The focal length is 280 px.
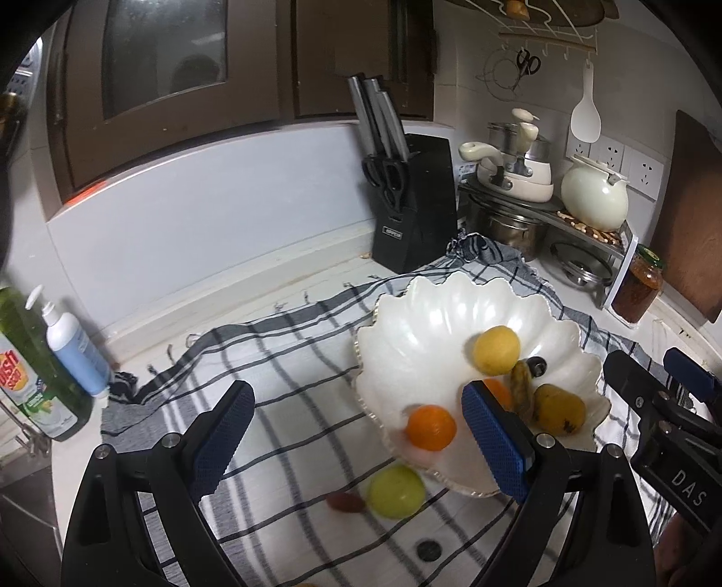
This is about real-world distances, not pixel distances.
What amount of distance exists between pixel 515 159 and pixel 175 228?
58.8 centimetres

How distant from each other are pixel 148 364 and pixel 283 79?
0.491 m

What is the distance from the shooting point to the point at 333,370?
0.324m

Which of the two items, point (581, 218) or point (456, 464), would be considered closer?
point (456, 464)

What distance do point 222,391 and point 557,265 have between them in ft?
2.274

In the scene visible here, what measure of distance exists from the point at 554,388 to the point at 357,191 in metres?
0.430

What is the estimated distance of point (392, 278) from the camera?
16.96 inches

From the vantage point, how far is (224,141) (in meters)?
0.299

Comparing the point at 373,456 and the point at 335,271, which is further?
the point at 335,271

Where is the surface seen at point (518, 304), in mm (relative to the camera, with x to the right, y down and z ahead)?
(218, -4, 334)

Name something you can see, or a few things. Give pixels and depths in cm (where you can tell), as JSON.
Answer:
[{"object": "white kettle", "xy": [594, 199]}, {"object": "white scalloped bowl", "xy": [420, 325], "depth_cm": 33.9}, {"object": "dark round fruit", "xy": [428, 551]}, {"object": "black knife block", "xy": [413, 203], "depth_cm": 39.8}, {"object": "yellow lemon", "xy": [495, 350], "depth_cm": 27.6}, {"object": "green fruit", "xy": [396, 491], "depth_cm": 17.9}]

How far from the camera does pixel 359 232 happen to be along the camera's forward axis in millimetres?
506

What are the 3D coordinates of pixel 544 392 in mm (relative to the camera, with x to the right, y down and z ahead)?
(203, 92, 242)

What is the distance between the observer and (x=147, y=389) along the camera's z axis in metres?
0.275

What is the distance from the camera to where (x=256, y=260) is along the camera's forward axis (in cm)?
41.7

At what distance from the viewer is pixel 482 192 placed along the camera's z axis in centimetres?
48.9

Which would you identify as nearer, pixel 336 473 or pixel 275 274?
pixel 336 473

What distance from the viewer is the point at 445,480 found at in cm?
16.4
